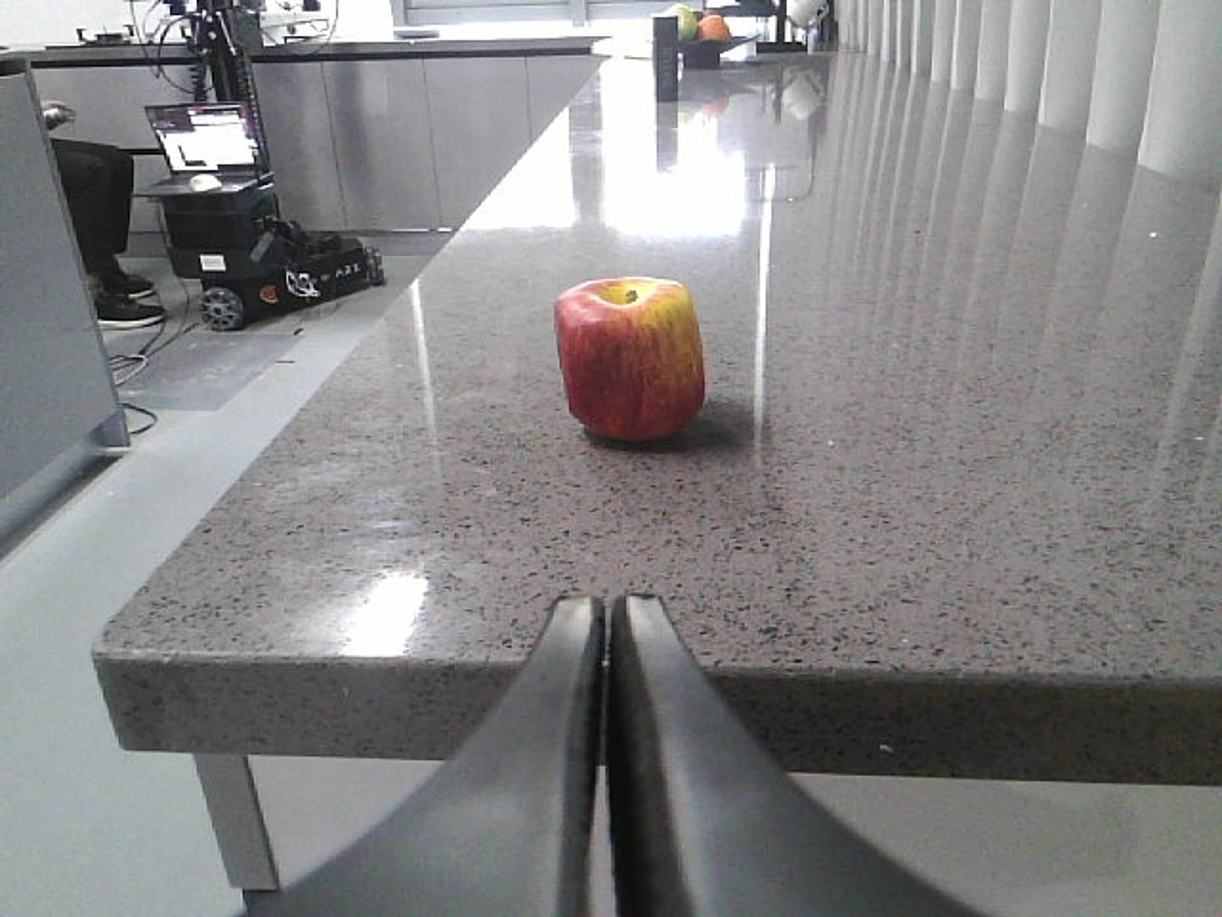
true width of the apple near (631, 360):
61 mm
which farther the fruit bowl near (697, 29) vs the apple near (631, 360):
the fruit bowl
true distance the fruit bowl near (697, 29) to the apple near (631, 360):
2071 mm
